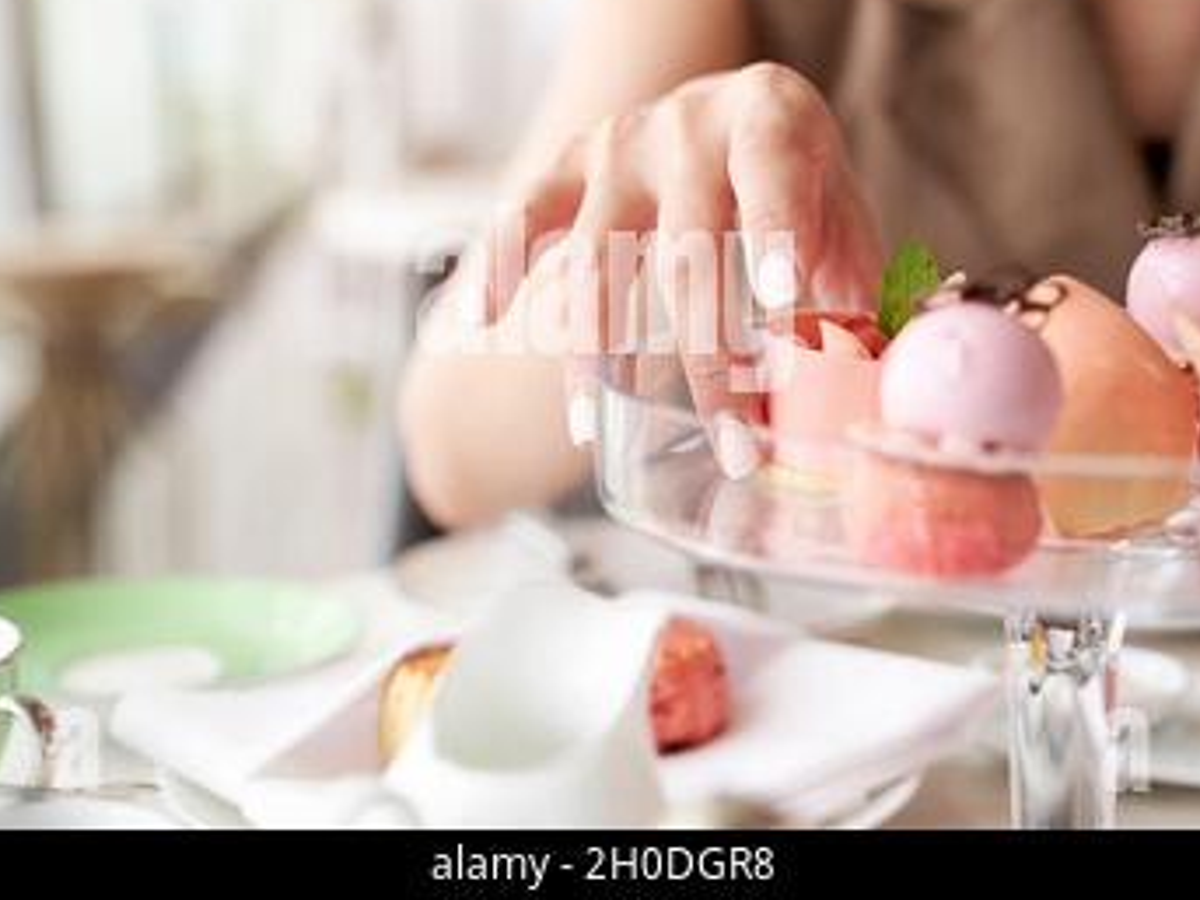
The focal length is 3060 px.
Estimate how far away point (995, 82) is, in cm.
151.9
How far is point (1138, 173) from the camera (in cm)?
151.2
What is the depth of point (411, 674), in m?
0.880
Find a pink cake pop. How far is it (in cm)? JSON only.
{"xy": [970, 411], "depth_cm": 70.5}
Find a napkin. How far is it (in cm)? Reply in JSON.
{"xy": [757, 758], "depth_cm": 88.6}
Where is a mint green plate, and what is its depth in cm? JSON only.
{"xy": [173, 625], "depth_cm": 104.6}
